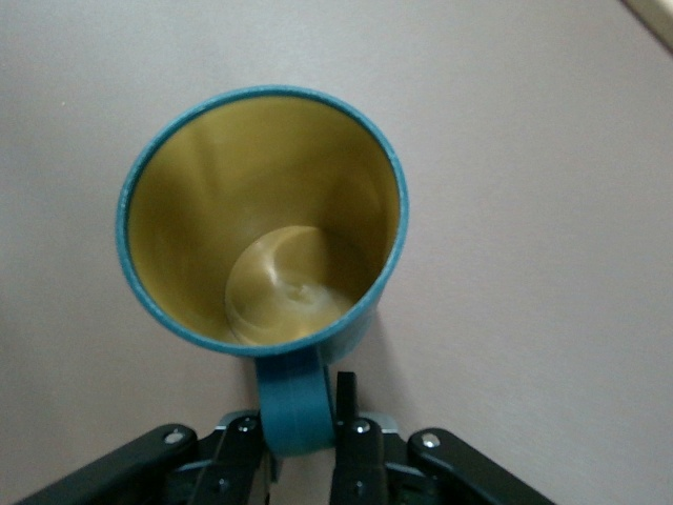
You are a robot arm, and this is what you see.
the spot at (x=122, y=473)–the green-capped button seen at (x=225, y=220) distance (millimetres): Green-capped button not visible.
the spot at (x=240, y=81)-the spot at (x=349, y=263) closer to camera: spot at (x=349, y=263)
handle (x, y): (x=292, y=402)
